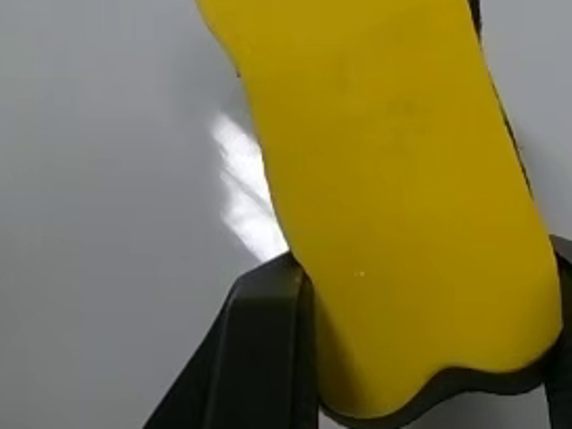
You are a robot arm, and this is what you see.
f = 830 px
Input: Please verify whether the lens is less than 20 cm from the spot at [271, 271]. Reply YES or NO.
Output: YES
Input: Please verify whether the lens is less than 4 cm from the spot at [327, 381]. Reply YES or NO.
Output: NO
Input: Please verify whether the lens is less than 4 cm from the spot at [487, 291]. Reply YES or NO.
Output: NO
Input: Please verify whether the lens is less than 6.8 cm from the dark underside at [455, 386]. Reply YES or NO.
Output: NO
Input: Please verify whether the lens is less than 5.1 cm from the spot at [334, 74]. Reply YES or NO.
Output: NO
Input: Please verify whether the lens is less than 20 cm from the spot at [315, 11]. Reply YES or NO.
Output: YES
